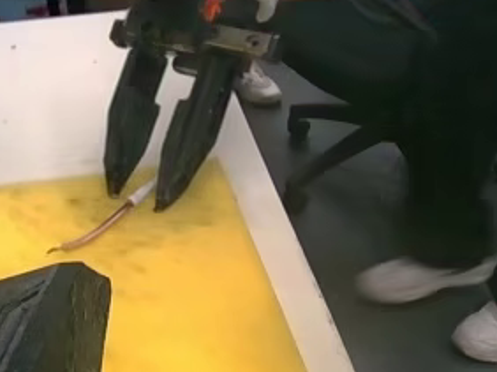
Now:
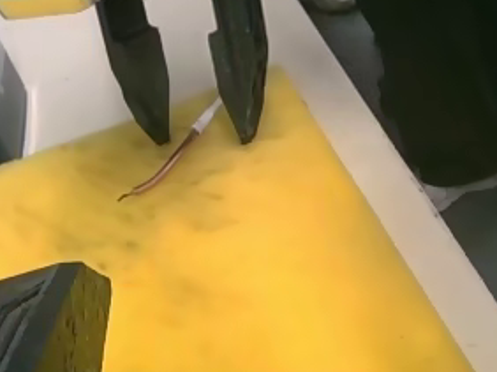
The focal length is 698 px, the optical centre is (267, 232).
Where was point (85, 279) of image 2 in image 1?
on the gripper
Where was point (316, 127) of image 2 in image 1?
[241, 223]
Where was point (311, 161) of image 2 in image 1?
[231, 253]
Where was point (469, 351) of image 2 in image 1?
out of view
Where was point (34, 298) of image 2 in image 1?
on the gripper
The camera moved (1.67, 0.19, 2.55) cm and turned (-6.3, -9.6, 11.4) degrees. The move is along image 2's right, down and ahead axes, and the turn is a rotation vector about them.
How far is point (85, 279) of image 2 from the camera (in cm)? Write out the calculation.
In image 1: it moves with the camera, so can't triangulate
Depth by eye ≈ 9.1 cm
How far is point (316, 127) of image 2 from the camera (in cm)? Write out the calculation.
In image 1: (241, 223)
Lens distortion: small
Without the rotation = (241, 223) rotated by (6.3, 9.6, -11.4) degrees = (349, 139)
Parallax in x = 349 - 316 = 33 px
Pixels from centre = 349 - 267 = 82 px
Depth = (focal length · move right - pixels from centre · move ahead) / parallax = (698 · 1.67 - 82 · 2.55) / 33 = (1165.66 - 209.1) / 33 = 956.56 / 33 = 29.0 cm
